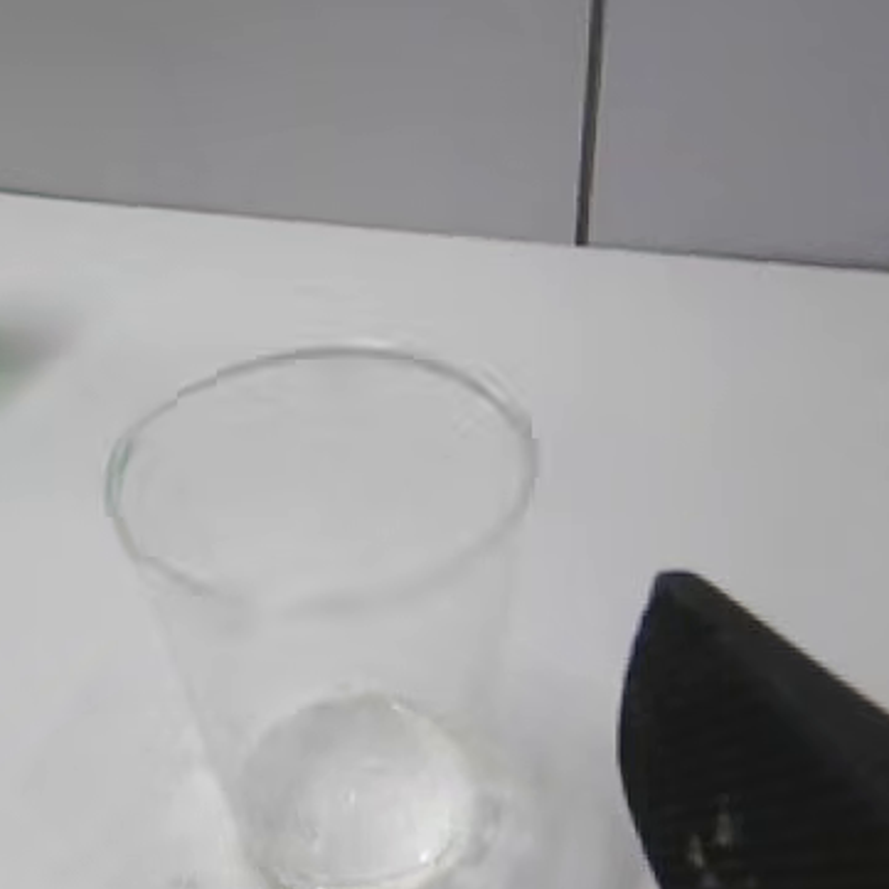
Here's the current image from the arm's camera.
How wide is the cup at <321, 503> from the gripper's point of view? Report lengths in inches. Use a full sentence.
The cup at <321, 503> is approximately 2.5 inches in width.

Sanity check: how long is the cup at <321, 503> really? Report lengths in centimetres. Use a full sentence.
Lengthwise, the cup at <321, 503> comes in at around 10.8 centimetres.

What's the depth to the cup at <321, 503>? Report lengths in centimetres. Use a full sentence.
From the lens, the cup at <321, 503> is about 26.4 centimetres away.

